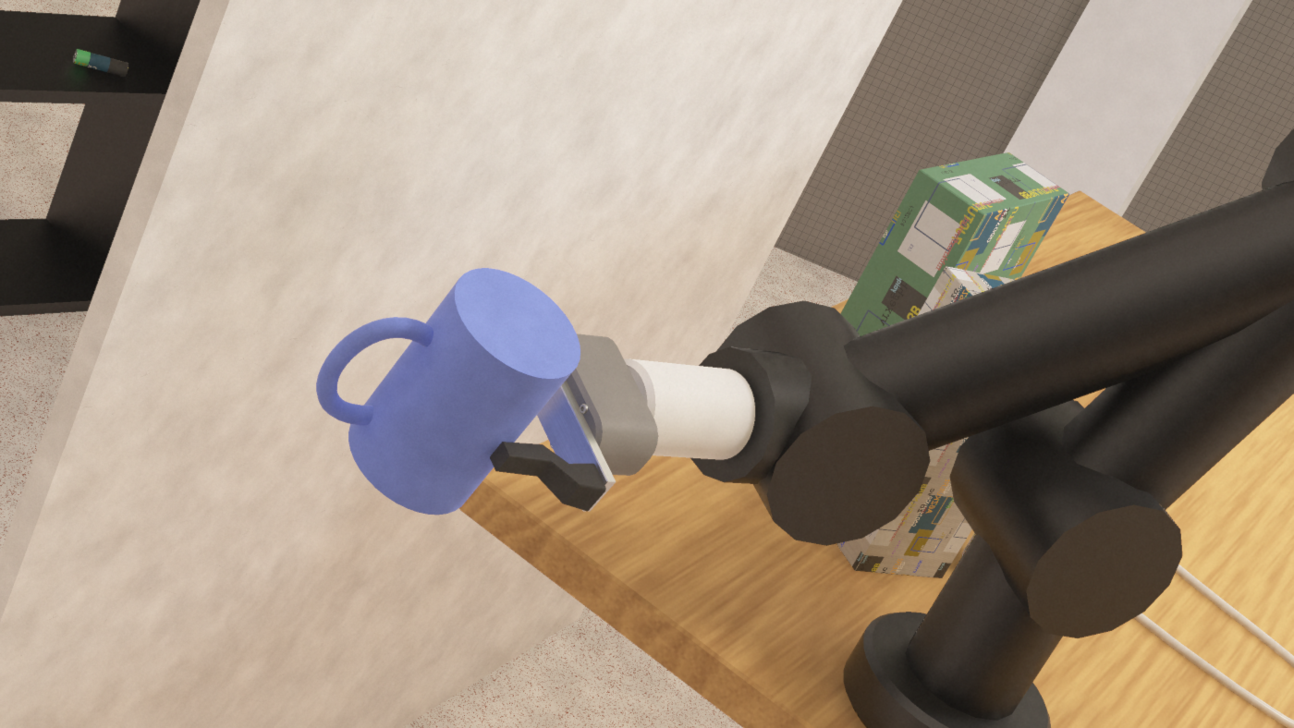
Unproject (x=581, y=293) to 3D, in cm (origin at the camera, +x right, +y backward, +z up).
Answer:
(-6.3, -211.1, 6.8)

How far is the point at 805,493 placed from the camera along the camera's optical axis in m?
1.187

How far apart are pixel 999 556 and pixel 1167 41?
2.654 metres

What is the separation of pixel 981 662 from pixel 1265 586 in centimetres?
51.4

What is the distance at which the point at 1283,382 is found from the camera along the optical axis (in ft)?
3.886

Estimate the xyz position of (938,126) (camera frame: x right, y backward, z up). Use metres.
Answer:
(0.530, -3.959, 0.432)

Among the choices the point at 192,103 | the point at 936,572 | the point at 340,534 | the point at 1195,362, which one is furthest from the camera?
the point at 340,534

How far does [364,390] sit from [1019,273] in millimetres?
556

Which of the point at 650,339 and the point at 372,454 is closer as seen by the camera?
the point at 372,454

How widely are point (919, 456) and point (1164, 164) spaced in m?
2.927

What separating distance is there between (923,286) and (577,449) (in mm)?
530

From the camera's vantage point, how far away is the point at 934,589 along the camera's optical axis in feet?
4.767

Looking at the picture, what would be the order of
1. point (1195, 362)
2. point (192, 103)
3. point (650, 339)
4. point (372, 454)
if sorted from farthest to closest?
point (650, 339) → point (192, 103) → point (1195, 362) → point (372, 454)

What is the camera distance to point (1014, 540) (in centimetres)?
120.7

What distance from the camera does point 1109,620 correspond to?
4.041ft

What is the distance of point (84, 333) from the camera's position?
4.764ft

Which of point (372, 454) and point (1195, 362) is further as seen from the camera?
point (1195, 362)

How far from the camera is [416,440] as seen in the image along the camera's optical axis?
104.0 cm

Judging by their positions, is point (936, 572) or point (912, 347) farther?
point (936, 572)

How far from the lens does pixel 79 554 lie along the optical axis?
159.0 centimetres

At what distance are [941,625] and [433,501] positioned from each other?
353 mm

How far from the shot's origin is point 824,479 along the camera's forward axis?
1.186 m

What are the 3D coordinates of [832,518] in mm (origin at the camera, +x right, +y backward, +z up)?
(102, -1205, -86)
